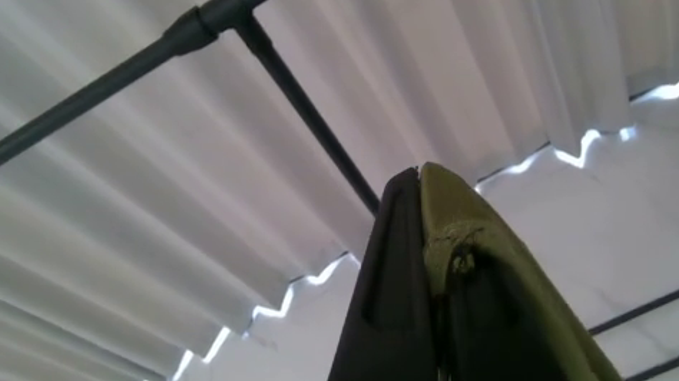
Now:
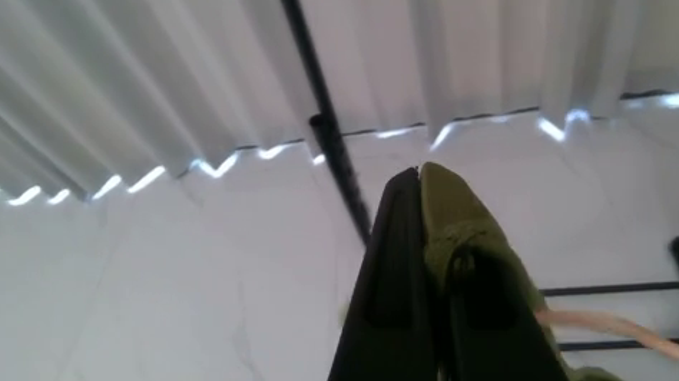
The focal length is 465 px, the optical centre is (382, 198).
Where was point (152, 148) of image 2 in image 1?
[210, 310]
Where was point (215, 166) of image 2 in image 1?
[277, 307]
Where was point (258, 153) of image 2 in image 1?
[310, 281]
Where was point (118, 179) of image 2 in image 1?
[190, 354]
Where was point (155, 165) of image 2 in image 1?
[219, 327]
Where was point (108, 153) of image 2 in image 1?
[171, 330]
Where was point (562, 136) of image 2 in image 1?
[582, 160]
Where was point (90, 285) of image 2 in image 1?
out of view
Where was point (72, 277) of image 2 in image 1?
out of view
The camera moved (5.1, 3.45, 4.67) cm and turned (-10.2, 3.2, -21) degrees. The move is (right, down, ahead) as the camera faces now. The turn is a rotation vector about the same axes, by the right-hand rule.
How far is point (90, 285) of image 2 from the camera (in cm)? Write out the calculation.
Same point in image 1: out of view, so can't triangulate
Depth by eye ≈ 149.2 cm
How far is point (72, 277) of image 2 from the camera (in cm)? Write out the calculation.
Same point in image 1: out of view, so can't triangulate
Depth by eye ≈ 152.7 cm
